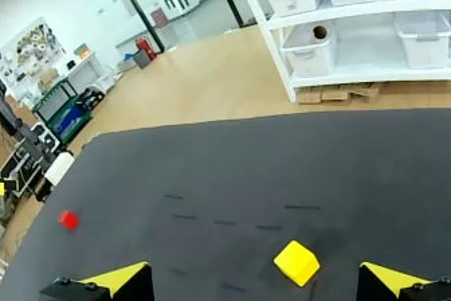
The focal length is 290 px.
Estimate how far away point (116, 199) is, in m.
0.52
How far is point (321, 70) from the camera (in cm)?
153.9
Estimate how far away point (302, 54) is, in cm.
149.7
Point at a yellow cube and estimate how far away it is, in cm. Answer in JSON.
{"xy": [297, 261], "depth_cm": 26.4}
